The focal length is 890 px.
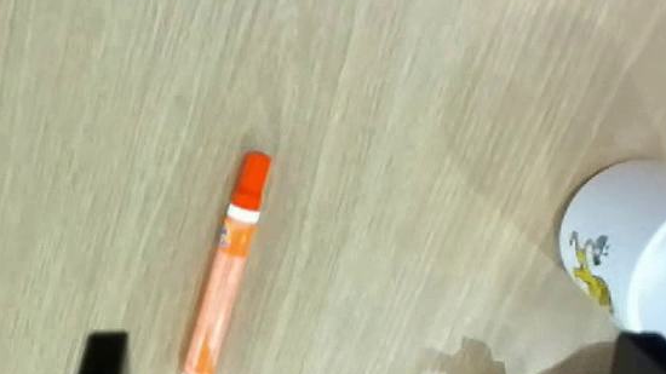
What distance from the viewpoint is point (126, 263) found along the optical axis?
0.445m

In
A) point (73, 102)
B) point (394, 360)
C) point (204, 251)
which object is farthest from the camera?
point (394, 360)

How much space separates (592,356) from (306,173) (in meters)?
0.201

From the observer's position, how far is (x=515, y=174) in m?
0.483

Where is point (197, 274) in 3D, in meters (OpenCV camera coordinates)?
(-0.070, 0.045, 0.456)

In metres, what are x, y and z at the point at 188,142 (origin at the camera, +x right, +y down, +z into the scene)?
(-0.072, -0.022, 0.437)

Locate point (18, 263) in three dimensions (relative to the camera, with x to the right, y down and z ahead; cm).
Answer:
(-15.8, 3.8, 43.0)

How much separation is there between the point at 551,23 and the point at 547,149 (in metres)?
0.063

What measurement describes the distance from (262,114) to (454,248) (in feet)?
0.421

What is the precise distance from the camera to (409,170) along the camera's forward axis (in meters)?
0.469

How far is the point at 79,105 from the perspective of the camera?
41.8cm

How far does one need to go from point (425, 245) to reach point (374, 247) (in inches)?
1.08

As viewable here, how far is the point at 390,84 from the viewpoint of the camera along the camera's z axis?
454mm

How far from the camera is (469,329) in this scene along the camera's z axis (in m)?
0.502

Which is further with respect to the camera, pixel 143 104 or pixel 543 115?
pixel 543 115

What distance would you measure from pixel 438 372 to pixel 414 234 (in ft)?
0.279

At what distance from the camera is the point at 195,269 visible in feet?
1.493

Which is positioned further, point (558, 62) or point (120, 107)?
point (558, 62)

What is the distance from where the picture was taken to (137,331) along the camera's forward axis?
0.456 m

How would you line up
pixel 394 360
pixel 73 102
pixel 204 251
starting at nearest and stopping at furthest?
pixel 73 102 → pixel 204 251 → pixel 394 360

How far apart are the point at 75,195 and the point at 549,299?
0.863ft

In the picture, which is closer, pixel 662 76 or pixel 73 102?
pixel 73 102

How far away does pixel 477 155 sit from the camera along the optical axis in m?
0.475
